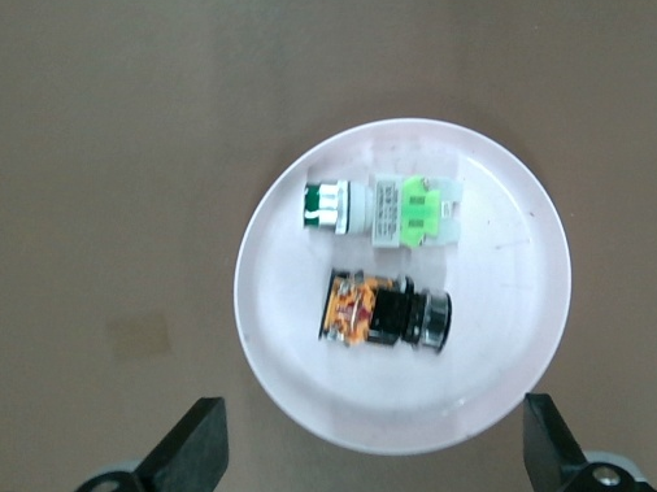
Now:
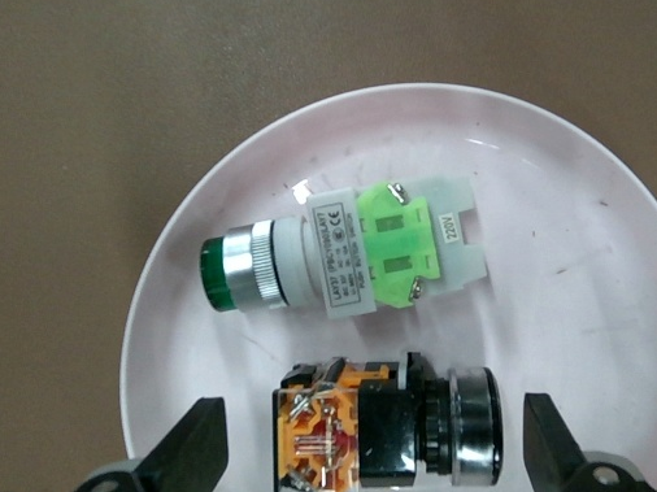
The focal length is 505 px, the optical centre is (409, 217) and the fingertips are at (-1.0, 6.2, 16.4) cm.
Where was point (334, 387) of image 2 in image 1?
[364, 283]
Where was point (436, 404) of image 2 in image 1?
[417, 306]
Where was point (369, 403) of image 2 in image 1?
[383, 296]
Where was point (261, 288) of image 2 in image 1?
[337, 220]
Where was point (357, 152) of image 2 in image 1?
[398, 151]
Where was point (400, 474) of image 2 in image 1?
[389, 338]
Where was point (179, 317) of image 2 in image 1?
[271, 225]
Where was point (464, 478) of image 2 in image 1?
[422, 348]
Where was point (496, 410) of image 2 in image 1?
[449, 317]
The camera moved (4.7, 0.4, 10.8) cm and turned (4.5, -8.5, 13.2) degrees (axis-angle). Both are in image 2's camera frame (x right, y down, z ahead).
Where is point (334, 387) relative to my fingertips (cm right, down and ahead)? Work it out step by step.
Same point in image 1: (364, 283)
Lens distortion: small
Corrected for the turn = (364, 283) rotated by (-4.5, 8.5, -13.2) degrees = (459, 324)
Parallax in x = 459 - 334 = 125 px
Pixels from centre = 459 - 409 = 50 px
Depth = (focal length × move right - pixels from centre × move ahead) / parallax = (505 × 4.7 - 50 × 10.8) / 125 = (2373.5 - 540) / 125 = 1833.5 / 125 = 14.7 cm
Right of the camera = (x - centre x) × depth / focal length = (334 - 409) × 14.7 / 505 = -2.2 cm
Down from the camera = (y - centre y) × depth / focal length = (387 - 217) × 14.7 / 505 = 4.9 cm
From the fingertips = (right, down, depth) - fingertips = (-2.2, 4.9, 14.7) - (-1.0, 6.2, 16.4) = (-1.2, -1.3, -1.7) cm
Is that point where the fingertips would close? maybe
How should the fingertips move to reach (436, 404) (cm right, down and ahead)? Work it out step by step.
Same point in image 1: (417, 306)
Lens distortion: small
Corrected for the turn = (417, 306) rotated by (-4.5, 8.5, -13.2) degrees = (518, 336)
Parallax in x = 518 - 436 = 82 px
Pixels from centre = 518 - 409 = 109 px
Depth = (focal length × move right - pixels from centre × move ahead) / parallax = (505 × 4.7 - 109 × 10.8) / 82 = (2373.5 - 1177.2) / 82 = 1196.3 / 82 = 14.6 cm
Right of the camera = (x - centre x) × depth / focal length = (436 - 409) × 14.6 / 505 = 0.8 cm
Down from the camera = (y - centre y) × depth / focal length = (404 - 217) × 14.6 / 505 = 5.4 cm
From the fingertips = (right, down, depth) - fingertips = (0.8, 5.4, 14.6) - (-1.0, 6.2, 16.4) = (1.8, -0.8, -1.8) cm
Is that point where the fingertips would close? yes
